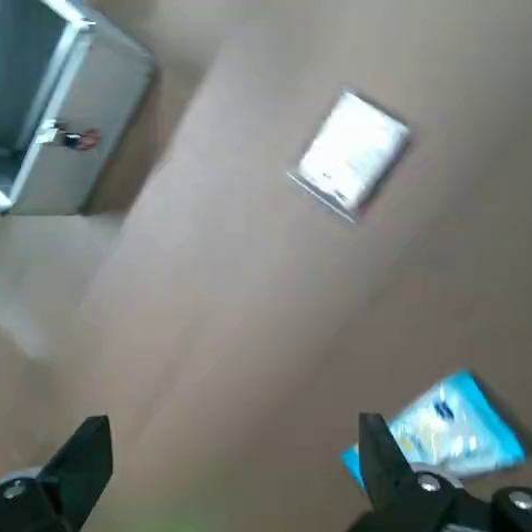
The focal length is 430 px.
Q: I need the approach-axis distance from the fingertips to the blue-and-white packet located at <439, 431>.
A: about 283 mm
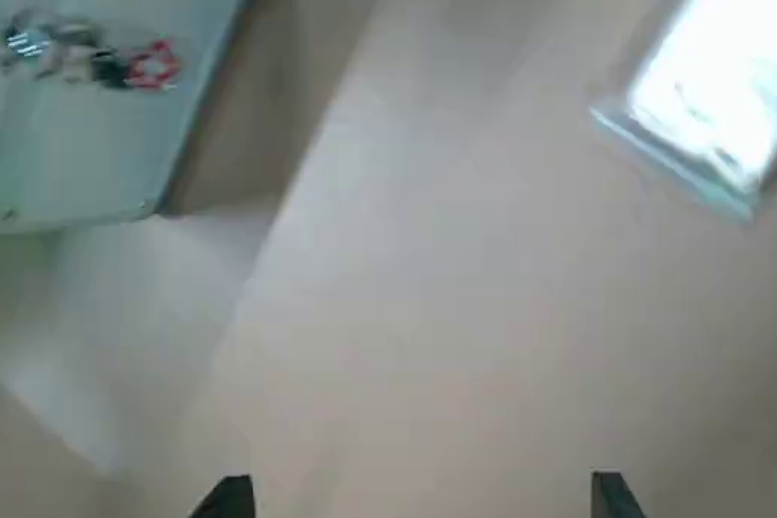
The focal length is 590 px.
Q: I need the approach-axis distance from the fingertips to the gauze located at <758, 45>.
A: about 129 mm
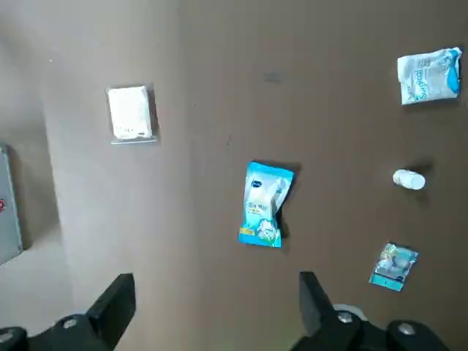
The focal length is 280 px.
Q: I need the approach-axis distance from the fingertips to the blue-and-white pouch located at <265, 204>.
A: about 431 mm
